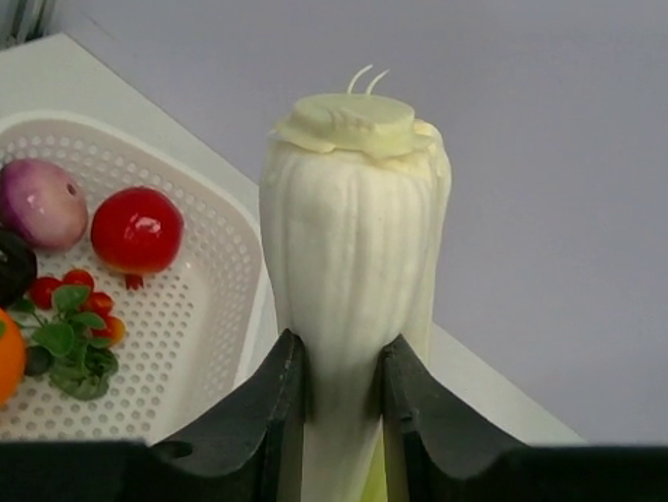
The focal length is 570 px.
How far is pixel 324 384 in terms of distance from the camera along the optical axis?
12.9 cm

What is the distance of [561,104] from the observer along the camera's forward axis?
0.557 metres

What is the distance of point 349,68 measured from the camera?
604 mm

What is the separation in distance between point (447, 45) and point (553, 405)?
504mm

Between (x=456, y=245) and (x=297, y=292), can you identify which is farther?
(x=456, y=245)

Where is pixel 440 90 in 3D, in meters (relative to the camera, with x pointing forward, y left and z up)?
(0.586, -0.110, 0.166)

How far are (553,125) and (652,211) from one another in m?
0.145

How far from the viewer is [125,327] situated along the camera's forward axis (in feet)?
1.520

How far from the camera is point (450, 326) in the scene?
746mm

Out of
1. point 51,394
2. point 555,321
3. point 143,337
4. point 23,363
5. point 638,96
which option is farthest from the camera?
point 555,321

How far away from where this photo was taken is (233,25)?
2.026ft

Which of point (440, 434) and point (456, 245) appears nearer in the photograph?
point (440, 434)

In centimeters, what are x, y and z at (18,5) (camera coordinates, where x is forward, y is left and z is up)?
(64.9, 35.1, 27.3)

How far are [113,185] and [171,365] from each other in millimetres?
171

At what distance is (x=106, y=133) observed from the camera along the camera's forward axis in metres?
0.497

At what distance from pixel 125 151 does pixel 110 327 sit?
0.524 ft

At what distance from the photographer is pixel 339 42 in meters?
0.592

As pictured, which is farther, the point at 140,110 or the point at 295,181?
the point at 140,110

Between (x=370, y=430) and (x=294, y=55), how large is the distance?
542 mm

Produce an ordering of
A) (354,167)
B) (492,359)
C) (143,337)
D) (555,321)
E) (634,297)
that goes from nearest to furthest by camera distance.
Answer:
(354,167)
(143,337)
(634,297)
(555,321)
(492,359)

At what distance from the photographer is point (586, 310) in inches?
26.39

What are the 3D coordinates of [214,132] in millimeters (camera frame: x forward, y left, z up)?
(695, 144, 143)
